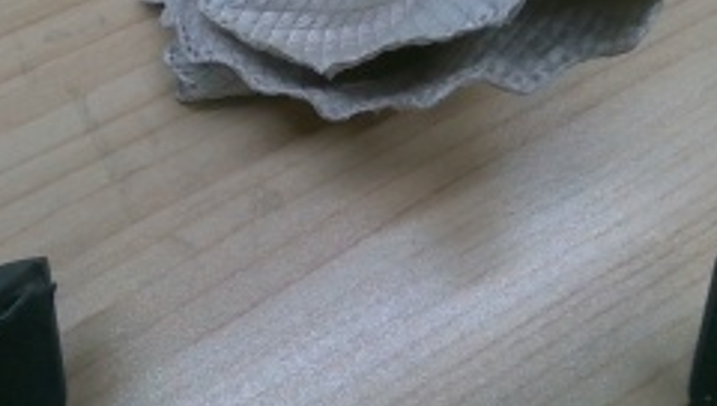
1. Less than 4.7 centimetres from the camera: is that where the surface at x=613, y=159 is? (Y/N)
N
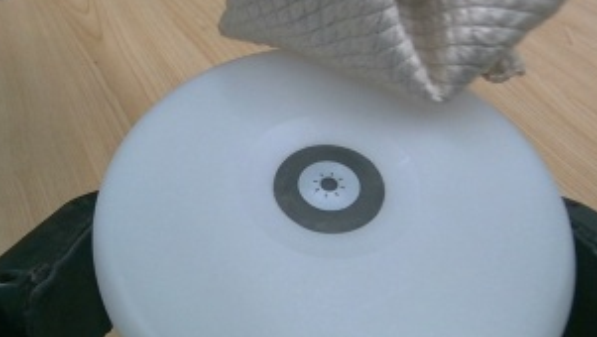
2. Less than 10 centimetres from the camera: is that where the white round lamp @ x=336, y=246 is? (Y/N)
Y
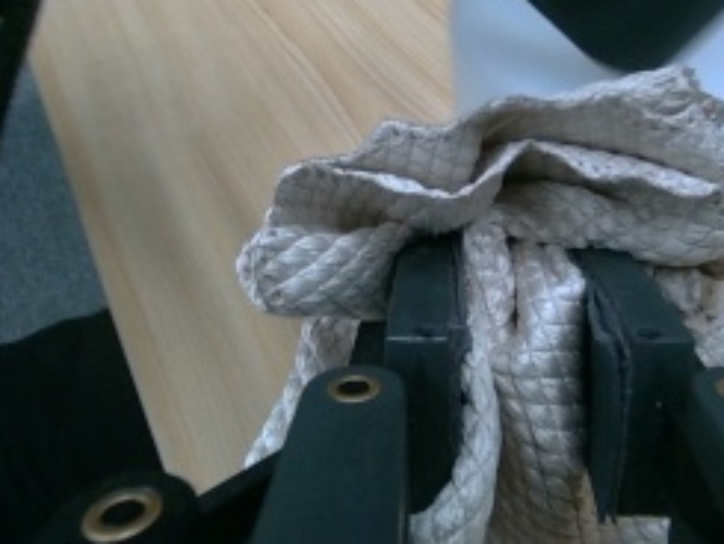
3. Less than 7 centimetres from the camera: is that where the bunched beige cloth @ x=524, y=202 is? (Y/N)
N
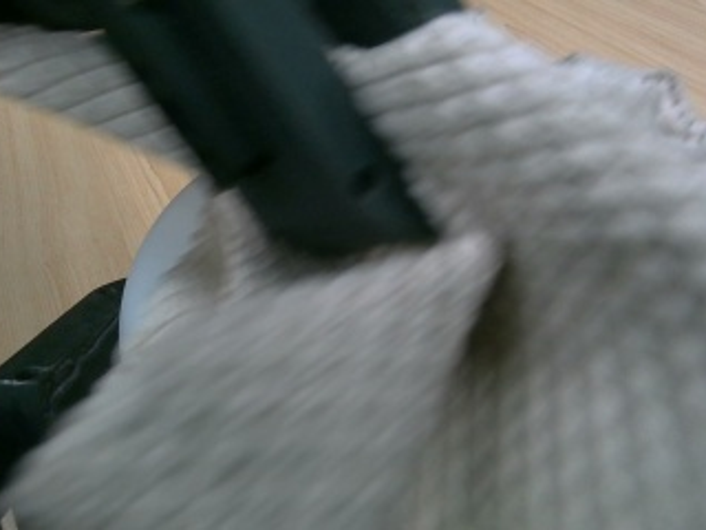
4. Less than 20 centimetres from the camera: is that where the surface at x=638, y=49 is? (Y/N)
N
